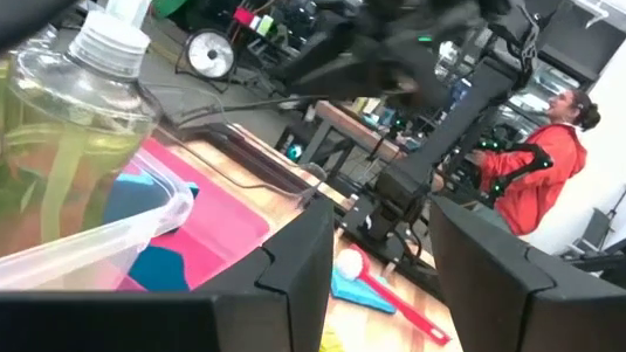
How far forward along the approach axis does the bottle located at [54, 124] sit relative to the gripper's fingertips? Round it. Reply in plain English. The forward offset of the bottle located at [54, 124] from the gripper's fingertips along the tool axis is 2 in.
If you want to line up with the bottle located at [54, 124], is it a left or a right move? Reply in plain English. In this image, the bottle located at [54, 124] sits on the gripper's left.
